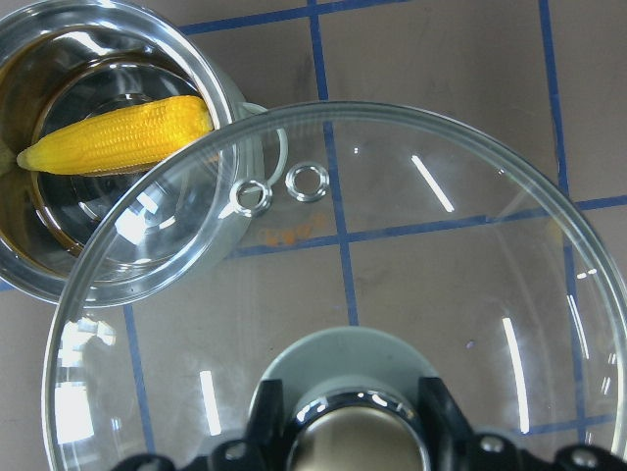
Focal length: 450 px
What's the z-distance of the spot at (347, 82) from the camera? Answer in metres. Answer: 0.467 metres.
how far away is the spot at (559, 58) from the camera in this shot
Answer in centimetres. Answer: 46.1 centimetres.
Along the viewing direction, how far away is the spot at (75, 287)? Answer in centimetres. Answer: 19.4 centimetres.
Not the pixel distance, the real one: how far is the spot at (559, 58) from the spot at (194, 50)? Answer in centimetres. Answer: 36.4 centimetres.
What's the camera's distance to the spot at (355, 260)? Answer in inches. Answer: 18.3 inches.
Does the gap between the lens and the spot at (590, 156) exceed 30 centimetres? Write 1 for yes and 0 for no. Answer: 1
